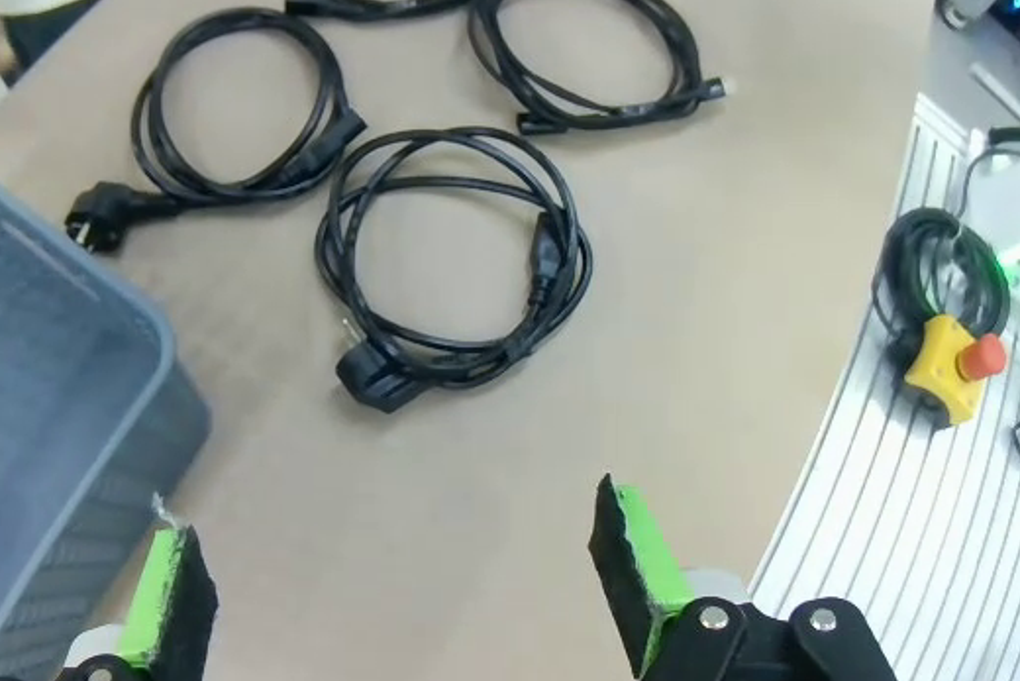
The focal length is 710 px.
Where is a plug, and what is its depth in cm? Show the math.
Pixel: (379, 385)
Edge pixels: (343, 355), (405, 403)
Apparent size = sqrt((405 - 343)**2 + (403 - 355)**2) = 78 px
Real size ~ 4.1 cm
Depth = focal length * real size / apparent size = 710 * 4.1 / 78 = 37.3 cm
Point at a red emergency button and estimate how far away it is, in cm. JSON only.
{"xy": [981, 362], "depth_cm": 48.2}
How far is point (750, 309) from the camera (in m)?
0.425
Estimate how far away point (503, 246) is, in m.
0.427
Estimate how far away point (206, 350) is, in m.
0.398
